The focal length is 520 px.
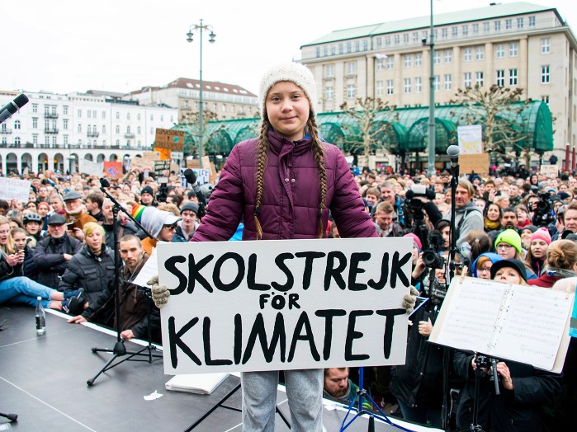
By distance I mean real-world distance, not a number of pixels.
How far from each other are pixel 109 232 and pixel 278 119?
259 inches

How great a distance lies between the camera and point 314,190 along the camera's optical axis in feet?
8.31

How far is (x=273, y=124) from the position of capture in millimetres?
2593

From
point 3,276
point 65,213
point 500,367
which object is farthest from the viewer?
point 65,213

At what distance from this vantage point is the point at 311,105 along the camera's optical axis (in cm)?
269

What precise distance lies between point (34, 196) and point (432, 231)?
10749mm

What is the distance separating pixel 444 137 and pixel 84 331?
40.3m

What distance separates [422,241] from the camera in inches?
223

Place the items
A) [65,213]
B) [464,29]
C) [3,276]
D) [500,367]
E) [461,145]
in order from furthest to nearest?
[464,29], [461,145], [65,213], [3,276], [500,367]

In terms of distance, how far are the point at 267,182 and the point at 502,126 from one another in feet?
118

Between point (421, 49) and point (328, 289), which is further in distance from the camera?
point (421, 49)

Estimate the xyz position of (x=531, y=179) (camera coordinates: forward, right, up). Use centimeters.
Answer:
(1635, 773, 117)

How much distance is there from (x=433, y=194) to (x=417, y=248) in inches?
26.7

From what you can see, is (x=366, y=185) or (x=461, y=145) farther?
(x=461, y=145)

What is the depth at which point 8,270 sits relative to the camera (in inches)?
261

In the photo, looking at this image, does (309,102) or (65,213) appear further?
(65,213)

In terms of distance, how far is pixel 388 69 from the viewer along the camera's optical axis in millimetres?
73563

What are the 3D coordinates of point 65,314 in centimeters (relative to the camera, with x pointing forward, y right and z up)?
(629, -270, -119)

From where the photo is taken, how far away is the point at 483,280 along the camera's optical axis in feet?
10.1

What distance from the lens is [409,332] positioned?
4.30 metres

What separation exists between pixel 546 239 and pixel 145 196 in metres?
7.85

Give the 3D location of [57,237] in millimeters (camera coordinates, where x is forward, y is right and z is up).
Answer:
(7389, -3284, -299)

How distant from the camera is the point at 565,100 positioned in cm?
6186
